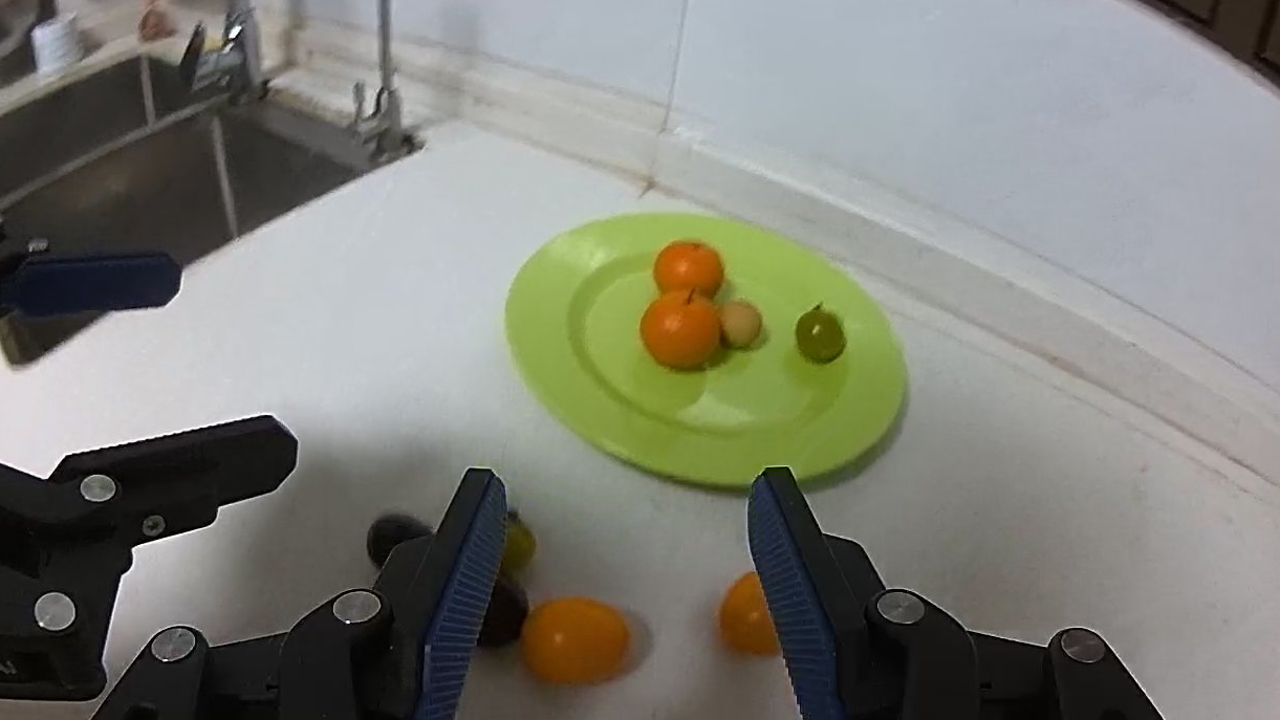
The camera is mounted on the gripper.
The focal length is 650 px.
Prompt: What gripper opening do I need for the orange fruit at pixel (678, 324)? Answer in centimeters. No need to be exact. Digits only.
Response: 4

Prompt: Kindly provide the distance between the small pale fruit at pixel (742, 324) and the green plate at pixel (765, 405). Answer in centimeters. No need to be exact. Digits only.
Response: 5

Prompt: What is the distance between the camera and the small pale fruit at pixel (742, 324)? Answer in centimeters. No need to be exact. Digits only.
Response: 34

